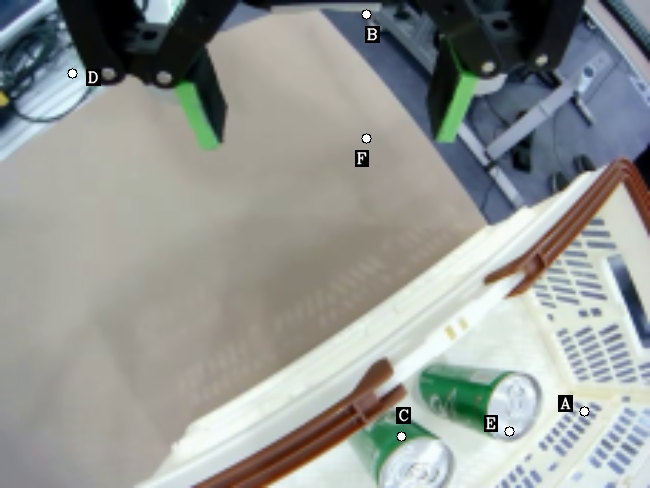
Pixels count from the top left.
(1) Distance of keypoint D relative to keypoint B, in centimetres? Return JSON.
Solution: {"value_cm": 148.7}
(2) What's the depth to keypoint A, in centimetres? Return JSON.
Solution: {"value_cm": 30.7}
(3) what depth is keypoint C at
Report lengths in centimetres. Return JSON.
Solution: {"value_cm": 20.6}
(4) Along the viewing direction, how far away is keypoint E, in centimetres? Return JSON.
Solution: {"value_cm": 21.1}
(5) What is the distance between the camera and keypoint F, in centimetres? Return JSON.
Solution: {"value_cm": 39.2}
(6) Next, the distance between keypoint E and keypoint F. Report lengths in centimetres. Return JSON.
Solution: {"value_cm": 31.5}
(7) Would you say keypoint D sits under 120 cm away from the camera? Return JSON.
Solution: {"value": true}
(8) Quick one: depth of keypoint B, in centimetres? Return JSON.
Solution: {"value_cm": 157.0}
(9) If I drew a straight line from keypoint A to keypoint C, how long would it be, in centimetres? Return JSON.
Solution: {"value_cm": 27.1}
